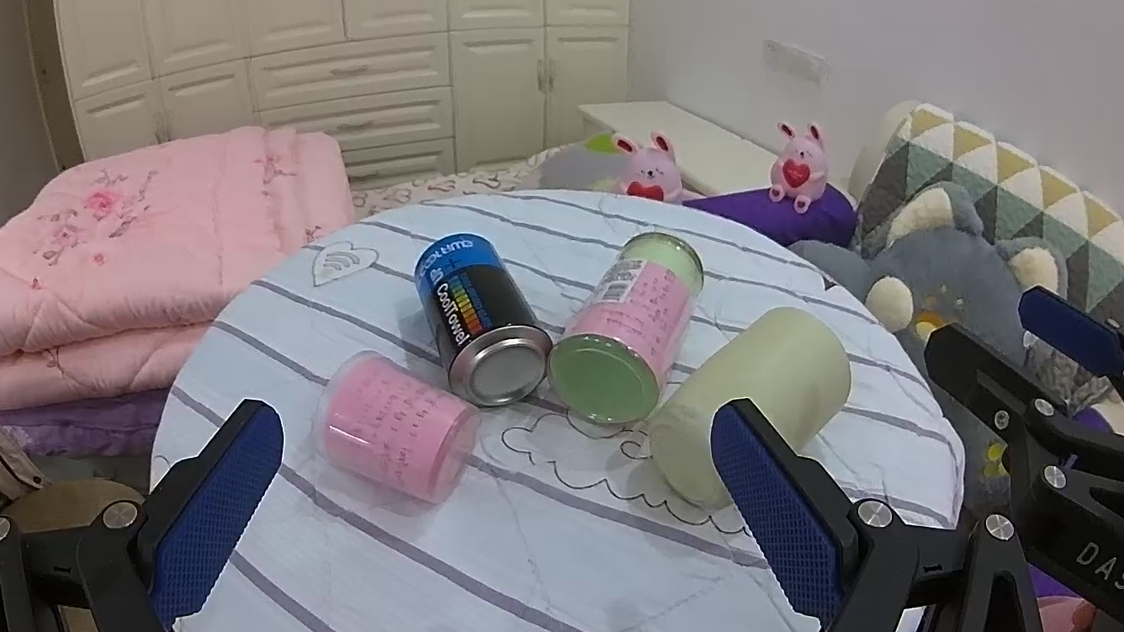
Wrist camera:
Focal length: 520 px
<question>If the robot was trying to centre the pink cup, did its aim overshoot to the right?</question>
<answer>Yes.</answer>
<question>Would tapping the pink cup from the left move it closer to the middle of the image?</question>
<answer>Yes.</answer>
